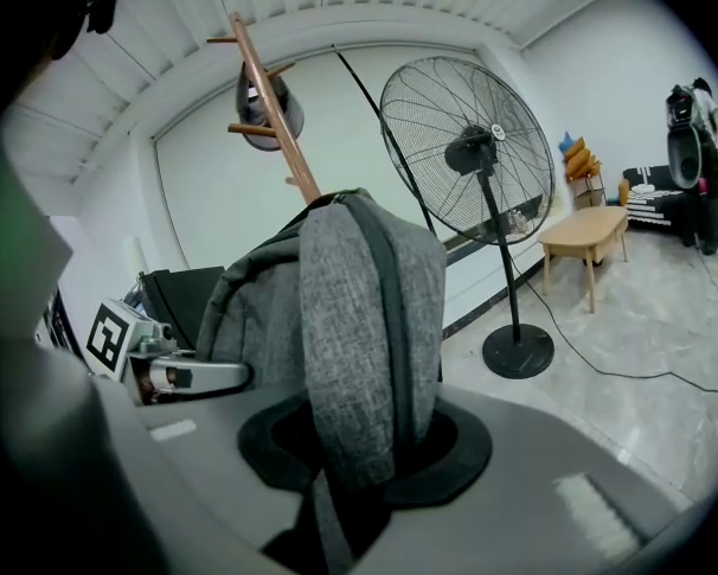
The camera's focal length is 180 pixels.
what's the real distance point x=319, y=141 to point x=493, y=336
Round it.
174 centimetres
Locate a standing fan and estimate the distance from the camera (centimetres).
x=468, y=148, 49 centimetres
